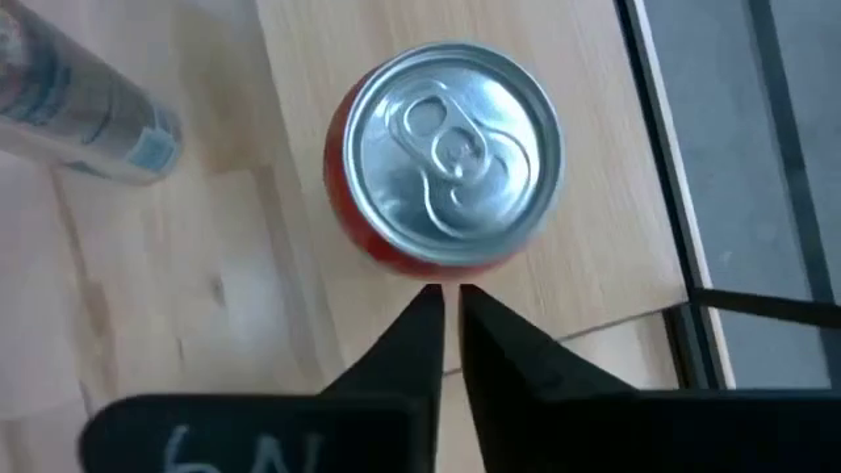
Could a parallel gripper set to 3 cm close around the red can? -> No
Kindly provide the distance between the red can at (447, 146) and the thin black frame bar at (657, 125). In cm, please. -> ~22.9 cm
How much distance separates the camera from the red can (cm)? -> ~10.4 cm
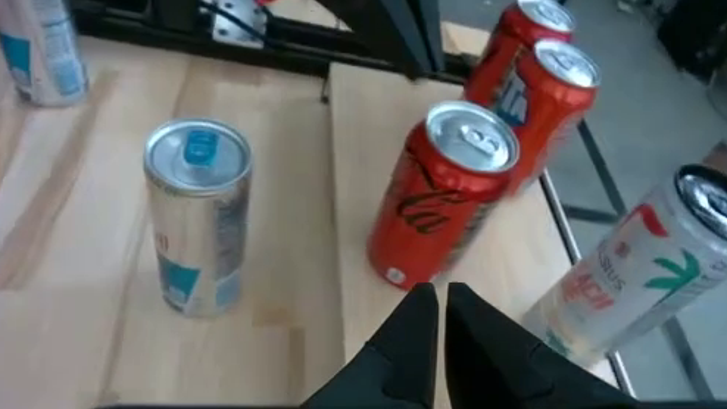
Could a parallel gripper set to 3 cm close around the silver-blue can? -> No
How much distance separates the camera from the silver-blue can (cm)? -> ~24.2 cm
